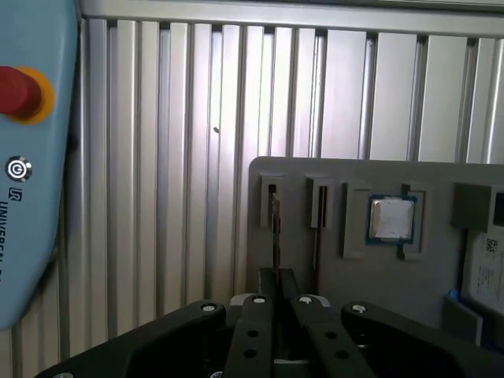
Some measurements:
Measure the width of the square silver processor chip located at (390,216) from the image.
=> 0.033 meters.
